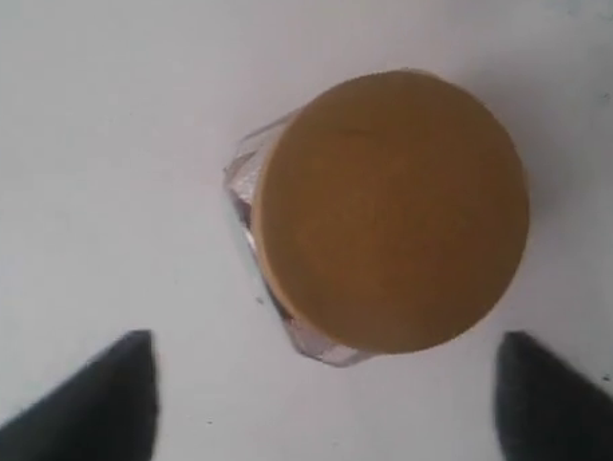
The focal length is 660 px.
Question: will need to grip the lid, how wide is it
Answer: around 3.6 inches

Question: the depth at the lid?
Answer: around 8.7 inches

